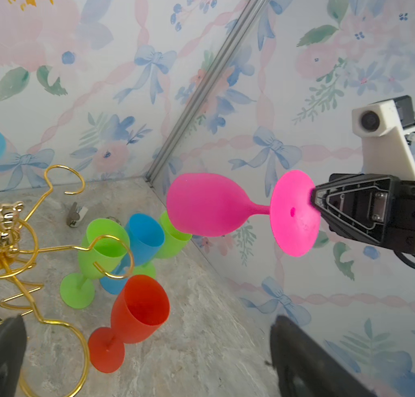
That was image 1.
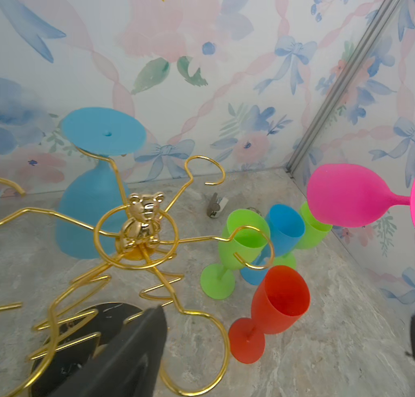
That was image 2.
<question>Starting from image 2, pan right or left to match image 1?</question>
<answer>Right</answer>
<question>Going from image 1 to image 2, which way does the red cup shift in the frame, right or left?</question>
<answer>Right</answer>
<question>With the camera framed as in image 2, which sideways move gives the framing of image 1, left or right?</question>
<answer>Right</answer>
